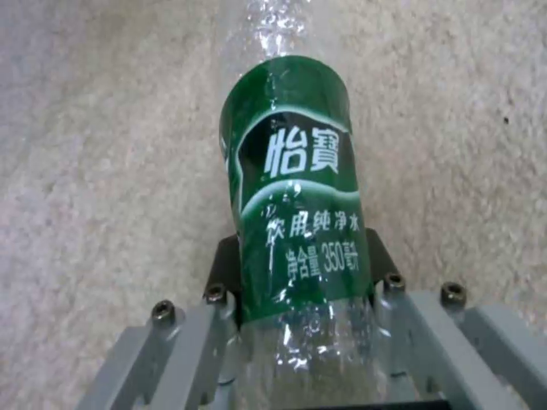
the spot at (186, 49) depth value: 0.162 metres
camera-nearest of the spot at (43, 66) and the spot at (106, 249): The spot at (106, 249)
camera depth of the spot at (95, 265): 0.139 metres
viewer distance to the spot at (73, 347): 0.131 metres
